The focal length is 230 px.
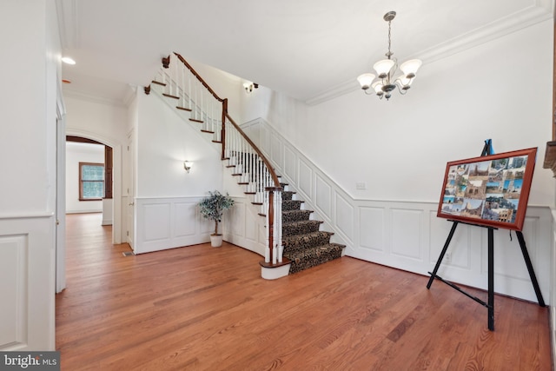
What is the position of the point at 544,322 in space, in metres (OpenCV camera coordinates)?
(2.38, 1.22, 2.04)

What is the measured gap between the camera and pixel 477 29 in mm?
2531

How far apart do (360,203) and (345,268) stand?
107 centimetres

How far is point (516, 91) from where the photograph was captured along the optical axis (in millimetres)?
2455

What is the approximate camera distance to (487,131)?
263 centimetres

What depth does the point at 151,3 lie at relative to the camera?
2.18 meters

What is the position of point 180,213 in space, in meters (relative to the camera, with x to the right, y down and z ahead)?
(-2.01, 0.57, 4.71)

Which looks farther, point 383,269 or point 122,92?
point 122,92

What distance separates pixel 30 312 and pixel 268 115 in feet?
16.9

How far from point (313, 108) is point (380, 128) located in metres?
1.51

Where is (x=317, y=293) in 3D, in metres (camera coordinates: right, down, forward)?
(0.46, 1.25, 2.65)

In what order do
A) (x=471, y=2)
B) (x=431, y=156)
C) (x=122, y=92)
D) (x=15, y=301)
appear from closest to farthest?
1. (x=15, y=301)
2. (x=471, y=2)
3. (x=431, y=156)
4. (x=122, y=92)

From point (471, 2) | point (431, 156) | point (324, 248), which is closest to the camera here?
point (471, 2)

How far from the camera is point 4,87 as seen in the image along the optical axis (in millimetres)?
1398

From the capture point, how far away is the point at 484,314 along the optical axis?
2.20 metres

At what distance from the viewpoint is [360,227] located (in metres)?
3.84

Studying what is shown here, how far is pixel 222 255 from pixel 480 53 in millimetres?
4616

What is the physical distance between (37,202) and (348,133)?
3865mm

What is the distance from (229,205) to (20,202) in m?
3.36

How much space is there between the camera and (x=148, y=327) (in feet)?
6.57

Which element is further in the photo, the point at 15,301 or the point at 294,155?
the point at 294,155

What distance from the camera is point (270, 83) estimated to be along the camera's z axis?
151 inches

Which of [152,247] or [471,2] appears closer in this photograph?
[471,2]
